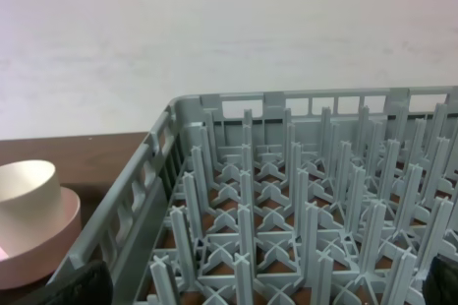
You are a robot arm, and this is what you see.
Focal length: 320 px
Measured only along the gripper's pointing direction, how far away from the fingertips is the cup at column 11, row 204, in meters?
0.164
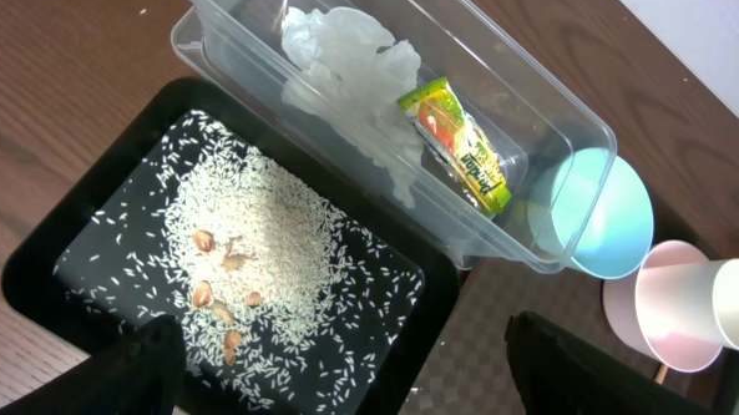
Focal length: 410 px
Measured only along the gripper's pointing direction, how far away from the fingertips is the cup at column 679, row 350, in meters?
0.203
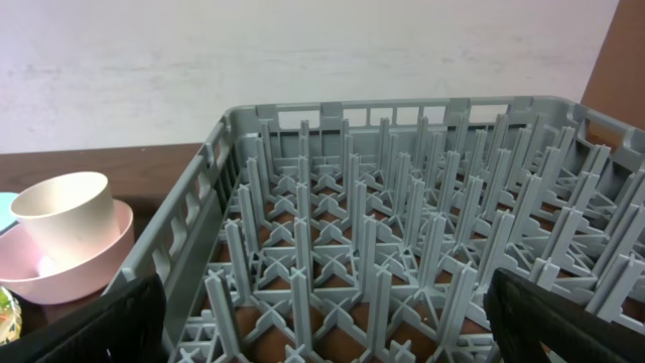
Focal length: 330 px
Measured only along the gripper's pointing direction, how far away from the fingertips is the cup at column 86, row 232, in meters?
0.173
